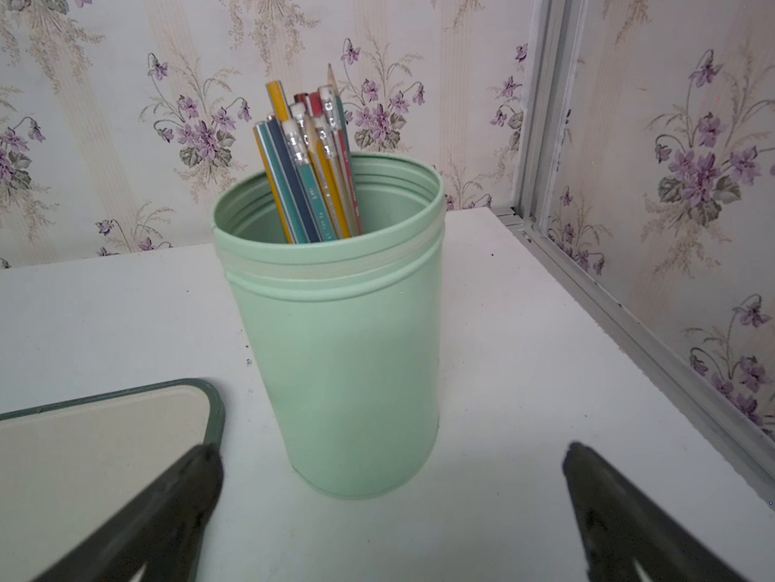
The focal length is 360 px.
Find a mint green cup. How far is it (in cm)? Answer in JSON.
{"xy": [339, 305], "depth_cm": 13.9}
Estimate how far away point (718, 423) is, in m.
0.291
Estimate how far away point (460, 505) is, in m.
0.199
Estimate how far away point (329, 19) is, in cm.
40.6
